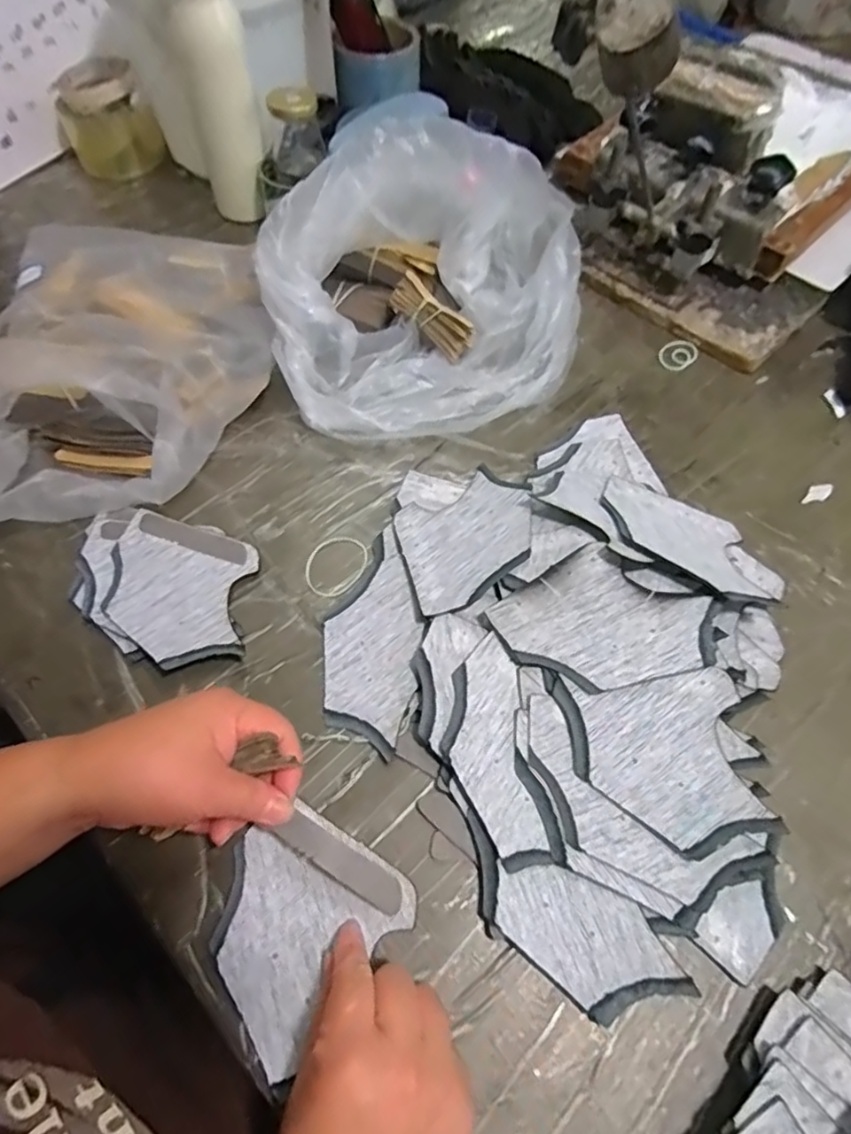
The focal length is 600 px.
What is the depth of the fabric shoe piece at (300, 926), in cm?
33.2
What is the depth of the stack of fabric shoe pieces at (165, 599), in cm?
43.9
